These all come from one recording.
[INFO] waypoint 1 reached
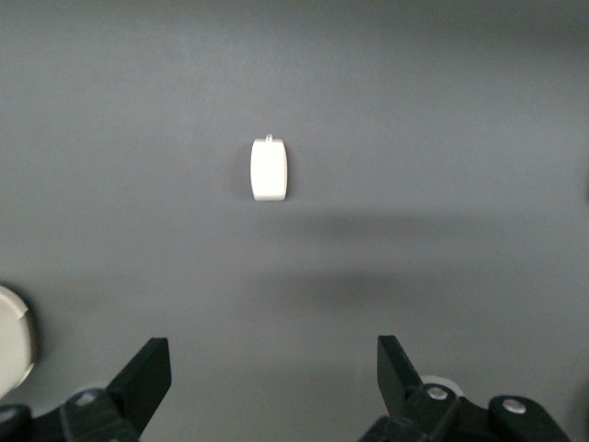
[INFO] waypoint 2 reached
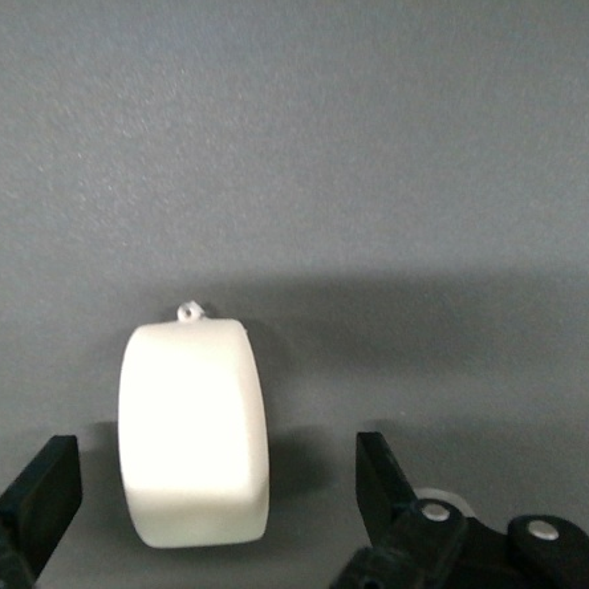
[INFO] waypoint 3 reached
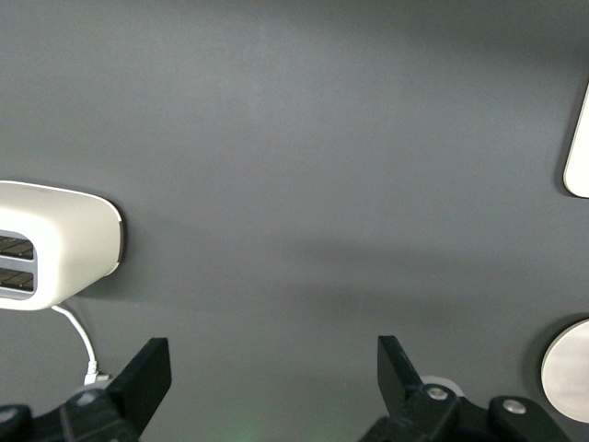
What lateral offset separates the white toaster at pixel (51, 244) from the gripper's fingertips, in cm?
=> left by 28.5
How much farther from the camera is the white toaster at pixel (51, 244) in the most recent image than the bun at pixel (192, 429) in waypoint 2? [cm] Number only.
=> 29.9
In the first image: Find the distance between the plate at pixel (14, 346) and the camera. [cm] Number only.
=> 39.9
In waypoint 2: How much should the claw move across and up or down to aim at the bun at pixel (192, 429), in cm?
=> left by 0.4 and up by 2.8
